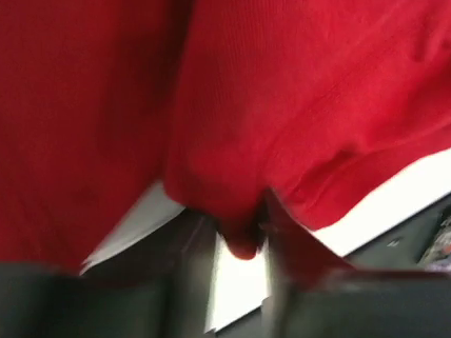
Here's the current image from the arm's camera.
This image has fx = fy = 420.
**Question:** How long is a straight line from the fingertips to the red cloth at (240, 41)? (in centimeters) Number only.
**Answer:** 6.7

